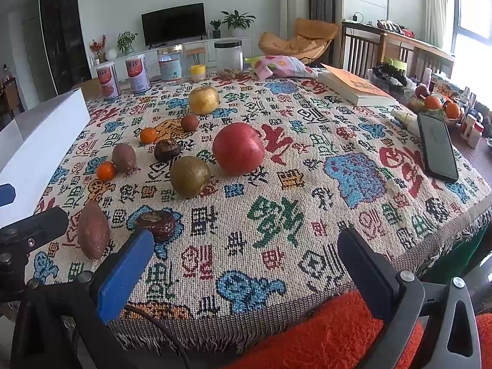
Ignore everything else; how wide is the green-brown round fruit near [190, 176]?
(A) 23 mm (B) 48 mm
(B) 48 mm
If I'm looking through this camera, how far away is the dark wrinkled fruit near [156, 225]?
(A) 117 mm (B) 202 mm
(B) 202 mm
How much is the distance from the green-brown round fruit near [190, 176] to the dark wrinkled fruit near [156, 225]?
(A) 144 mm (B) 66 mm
(B) 66 mm
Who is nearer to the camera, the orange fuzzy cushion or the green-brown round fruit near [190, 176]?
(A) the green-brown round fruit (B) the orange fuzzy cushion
(B) the orange fuzzy cushion
